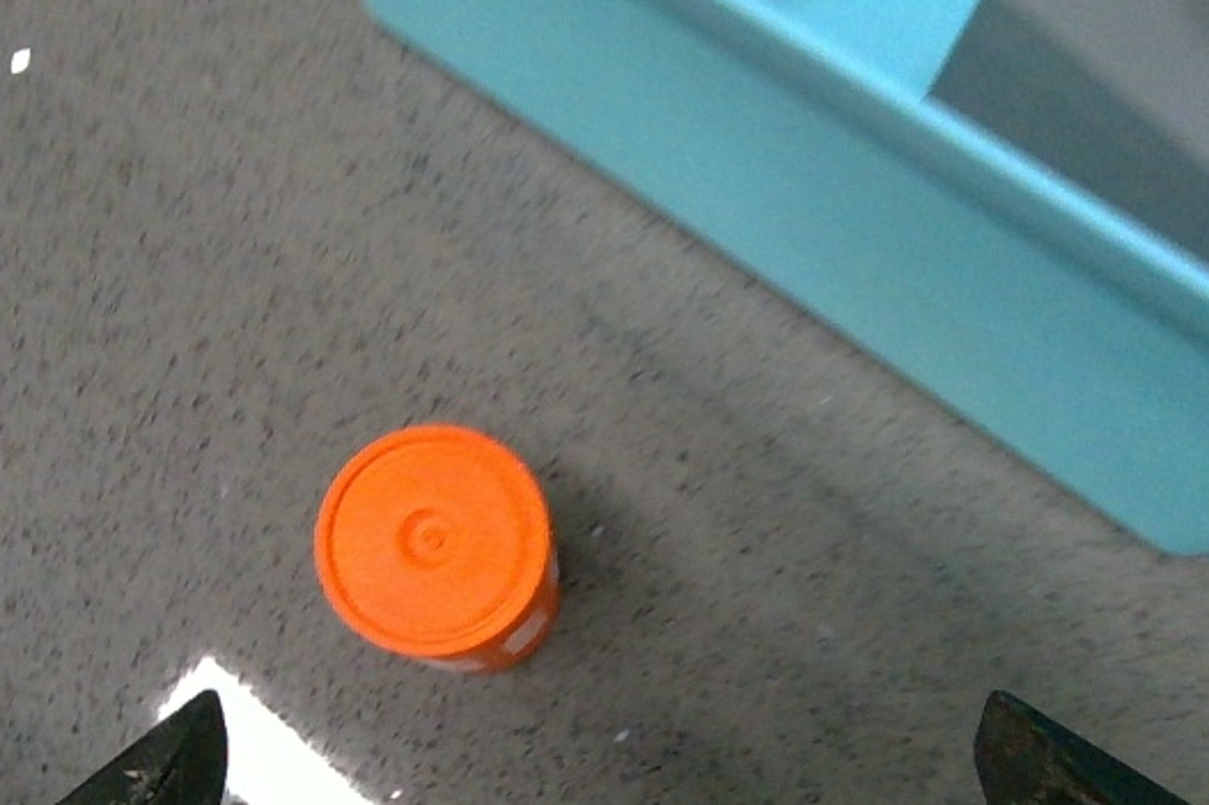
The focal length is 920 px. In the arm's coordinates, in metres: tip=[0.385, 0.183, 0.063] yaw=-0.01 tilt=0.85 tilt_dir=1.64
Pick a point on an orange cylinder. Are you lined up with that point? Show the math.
Orange cylinder: pixel (437, 546)
Where the gripper would land, going straight down: (578, 772)
Offset right in the image ≈ -0.026 m
Offset up in the image ≈ 0.038 m
Image right, in the arm's axes = (cos(yaw), sin(yaw)) = (cos(-0.01), sin(-0.01)) = (1.000, -0.010)
Image up, in the arm's axes = (-sin(yaw), cos(yaw)) = (0.010, 1.000)
Move = offset right × image right + offset up × image up = -0.026 × (1.000, -0.010) + 0.038 × (0.010, 1.000) = (-0.026, 0.038) m
New position = tip + move = (0.385, 0.183) + (-0.026, 0.038) = (0.359, 0.221) m
Length of the move = √((-0.026)² + 0.038²) = 0.046 m
Lined up (within 0.02 m)? 0.046 ≥ 0.02, so no
